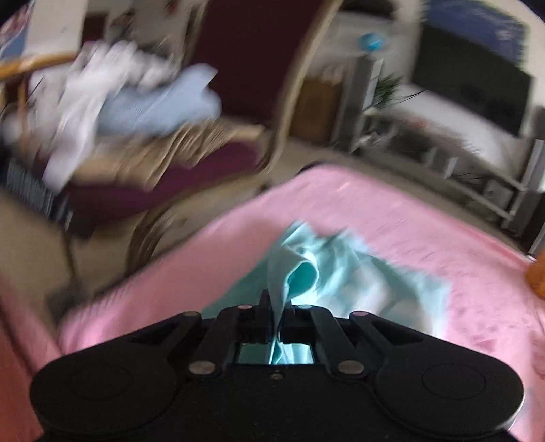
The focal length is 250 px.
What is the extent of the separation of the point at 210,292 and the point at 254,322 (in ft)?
0.491

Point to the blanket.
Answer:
(392,218)

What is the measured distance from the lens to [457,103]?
1.549 m

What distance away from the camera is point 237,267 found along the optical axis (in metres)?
0.266

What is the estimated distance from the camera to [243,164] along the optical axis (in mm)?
384

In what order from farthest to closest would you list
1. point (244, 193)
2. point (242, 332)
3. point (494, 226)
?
1. point (494, 226)
2. point (244, 193)
3. point (242, 332)

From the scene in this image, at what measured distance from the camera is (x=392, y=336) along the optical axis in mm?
72

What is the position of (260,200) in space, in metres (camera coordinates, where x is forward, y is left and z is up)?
(0.373, 0.025, 0.052)

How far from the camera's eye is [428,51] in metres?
1.463

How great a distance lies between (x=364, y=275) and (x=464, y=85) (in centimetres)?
233.6

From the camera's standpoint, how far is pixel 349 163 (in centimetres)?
191.8

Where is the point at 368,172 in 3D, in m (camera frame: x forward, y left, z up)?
(1.822, -0.701, 0.479)

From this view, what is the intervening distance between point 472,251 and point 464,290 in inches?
6.31

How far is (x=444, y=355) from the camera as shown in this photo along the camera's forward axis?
2.08 inches

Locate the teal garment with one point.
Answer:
(296,275)

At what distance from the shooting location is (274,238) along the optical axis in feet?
1.037

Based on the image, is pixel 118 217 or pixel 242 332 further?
pixel 118 217

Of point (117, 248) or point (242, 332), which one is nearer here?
point (242, 332)

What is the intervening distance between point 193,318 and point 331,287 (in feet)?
0.587
